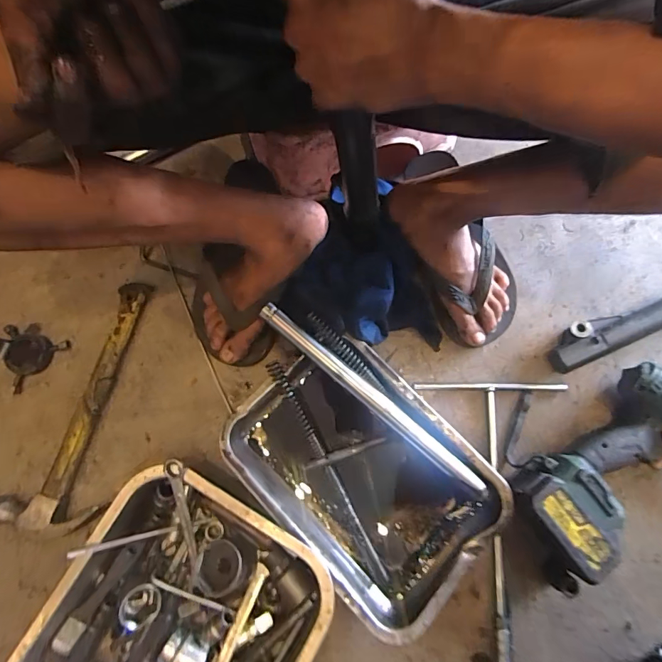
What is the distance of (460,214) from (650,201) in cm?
18.8

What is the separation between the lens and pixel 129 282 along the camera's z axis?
0.633m

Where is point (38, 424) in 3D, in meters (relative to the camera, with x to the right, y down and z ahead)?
(-0.389, 0.123, 0.610)

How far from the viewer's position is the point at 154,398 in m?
0.599

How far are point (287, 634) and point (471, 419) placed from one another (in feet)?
1.061

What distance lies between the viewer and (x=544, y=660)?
0.492m

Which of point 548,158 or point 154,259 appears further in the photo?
point 154,259

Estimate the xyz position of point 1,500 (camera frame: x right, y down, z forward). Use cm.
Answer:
(-39.8, 20.3, 56.3)

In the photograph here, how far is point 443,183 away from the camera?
1.593ft

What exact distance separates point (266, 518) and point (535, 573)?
1.052 ft

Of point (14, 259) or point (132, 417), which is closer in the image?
point (132, 417)

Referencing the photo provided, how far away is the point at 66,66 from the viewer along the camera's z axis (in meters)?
0.218

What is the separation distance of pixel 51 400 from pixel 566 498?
0.655 metres

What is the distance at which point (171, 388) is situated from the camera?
0.604m

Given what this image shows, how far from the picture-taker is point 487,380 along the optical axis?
559mm

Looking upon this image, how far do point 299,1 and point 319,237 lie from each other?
321mm

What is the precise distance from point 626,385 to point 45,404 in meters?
0.766

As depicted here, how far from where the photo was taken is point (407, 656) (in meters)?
0.509

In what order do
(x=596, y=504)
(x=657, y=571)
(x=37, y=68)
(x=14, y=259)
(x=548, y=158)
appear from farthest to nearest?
(x=14, y=259) > (x=657, y=571) > (x=596, y=504) > (x=548, y=158) > (x=37, y=68)

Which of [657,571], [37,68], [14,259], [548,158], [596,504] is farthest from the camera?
[14,259]

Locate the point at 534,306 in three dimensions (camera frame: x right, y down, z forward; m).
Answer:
(0.286, -0.036, 0.574)

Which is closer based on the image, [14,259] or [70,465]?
[70,465]

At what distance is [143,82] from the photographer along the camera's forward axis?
0.239m
